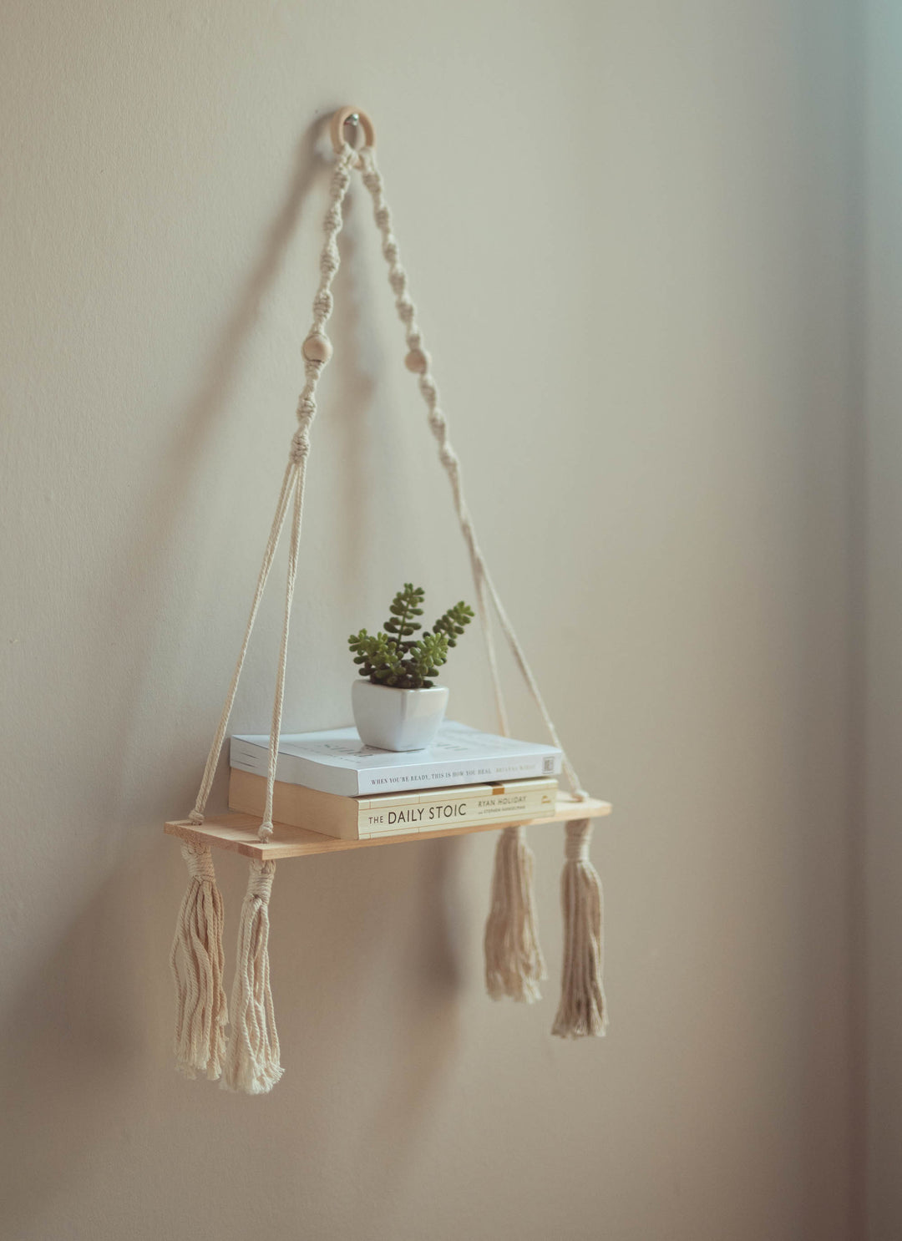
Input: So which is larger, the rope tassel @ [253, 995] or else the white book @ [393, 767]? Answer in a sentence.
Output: That would be the white book.
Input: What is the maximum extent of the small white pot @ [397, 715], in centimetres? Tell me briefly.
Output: Looks like 6.3 centimetres.
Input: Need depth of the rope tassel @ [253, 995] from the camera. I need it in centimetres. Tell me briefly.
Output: Approximately 114.9 centimetres.
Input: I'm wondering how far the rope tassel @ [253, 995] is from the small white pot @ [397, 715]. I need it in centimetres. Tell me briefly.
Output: roughly 21.5 centimetres
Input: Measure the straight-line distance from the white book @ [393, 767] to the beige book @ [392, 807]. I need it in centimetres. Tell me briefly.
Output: Best guess: 2.7 centimetres.
